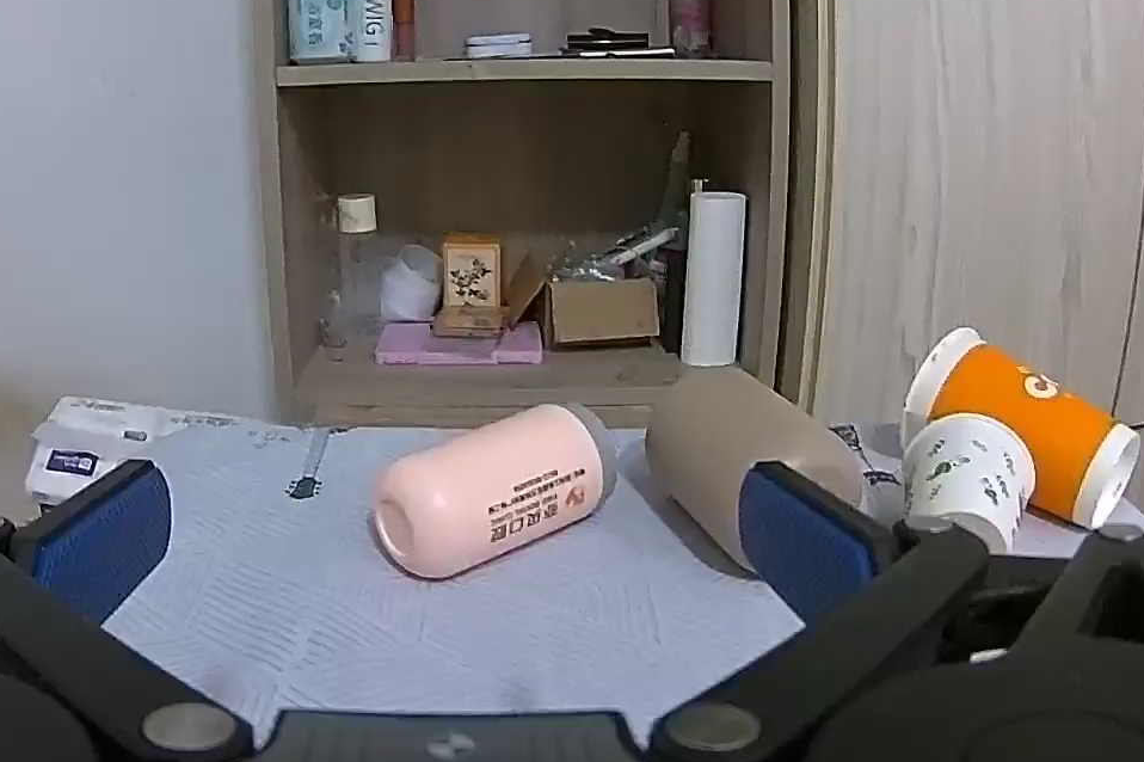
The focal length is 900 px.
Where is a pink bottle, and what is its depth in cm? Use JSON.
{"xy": [463, 502], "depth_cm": 38.6}
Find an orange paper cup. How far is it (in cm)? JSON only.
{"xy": [1080, 448], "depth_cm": 38.0}
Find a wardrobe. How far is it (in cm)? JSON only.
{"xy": [1014, 146], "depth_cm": 70.5}
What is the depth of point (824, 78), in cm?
71.4
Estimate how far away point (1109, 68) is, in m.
0.68
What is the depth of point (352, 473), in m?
0.50
